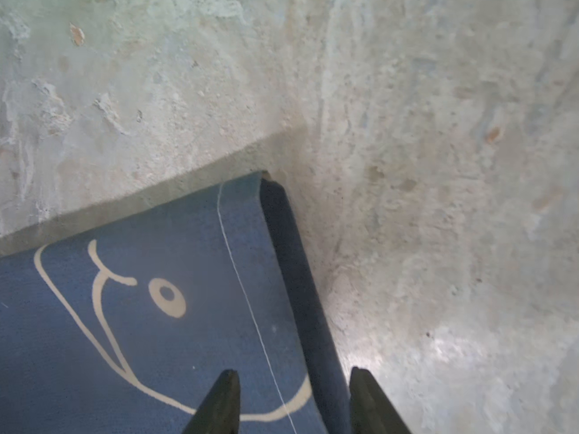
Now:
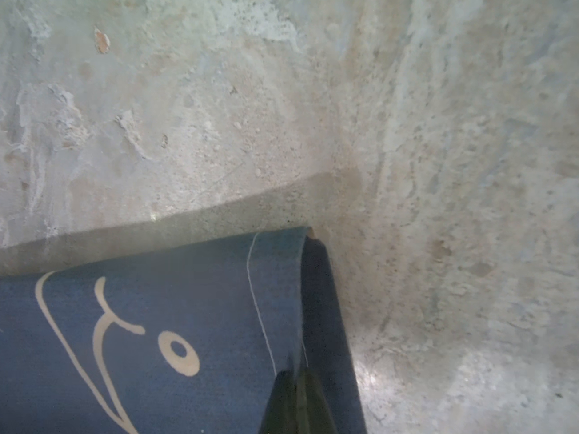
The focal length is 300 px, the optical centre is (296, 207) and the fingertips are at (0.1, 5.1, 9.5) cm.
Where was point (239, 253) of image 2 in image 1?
[210, 201]
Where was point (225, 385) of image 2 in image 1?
[209, 320]
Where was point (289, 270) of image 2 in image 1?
[251, 207]
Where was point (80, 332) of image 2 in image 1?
[80, 293]
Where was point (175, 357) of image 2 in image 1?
[165, 302]
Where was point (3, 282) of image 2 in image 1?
[3, 260]
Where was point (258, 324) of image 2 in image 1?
[230, 261]
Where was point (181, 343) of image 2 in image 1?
[168, 287]
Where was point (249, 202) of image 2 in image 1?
[217, 159]
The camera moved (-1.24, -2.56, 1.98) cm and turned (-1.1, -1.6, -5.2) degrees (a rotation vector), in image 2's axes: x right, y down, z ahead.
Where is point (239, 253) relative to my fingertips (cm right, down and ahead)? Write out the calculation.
Match in image 1: (210, 201)
Lens distortion: small
Corrected for the turn = (210, 201) rotated by (1.1, 1.6, 5.2) degrees = (220, 188)
Shift in y = 188 - 253 = -65 px
Pixels from centre = 188 - 207 = -19 px
Depth = (focal length * move down - pixels from centre * move ahead) / shift = (300 * (-2.56) - (-19) * 1.98) / (-65) = (-768 - (-37.62)) / (-65) = -730.38 / (-65) = 11.2 cm
Right of the camera = (x - centre x) * depth / focal length = (239 - 296) * 11.2 / 300 = -2.1 cm
Down from the camera = (y - centre y) * depth / focal length = (253 - 207) * 11.2 / 300 = 1.7 cm
From the fingertips = (right, down, depth) - fingertips = (-2.1, 1.7, 11.2) - (0.1, 5.1, 9.5) = (-2.2, -3.4, 1.7) cm
Between the fingers? no
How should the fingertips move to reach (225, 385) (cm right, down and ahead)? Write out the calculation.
Match in image 1: (209, 320)
Lens distortion: small
Corrected for the turn = (209, 320) rotated by (1.1, 1.6, 5.2) degrees = (209, 305)
Shift in y = 305 - 385 = -80 px
Pixels from centre = 305 - 207 = 98 px
Depth = (focal length * move down - pixels from centre * move ahead) / shift = (300 * (-2.56) - 98 * 1.98) / (-80) = (-768 - 194.04) / (-80) = -962.04 / (-80) = 12.0 cm
Right of the camera: about -2.8 cm
Down from the camera: about 6.6 cm
From the fingertips = (right, down, depth) - fingertips = (-2.8, 6.6, 12.0) - (0.1, 5.1, 9.5) = (-2.9, 1.5, 2.5) cm
Between the fingers? no
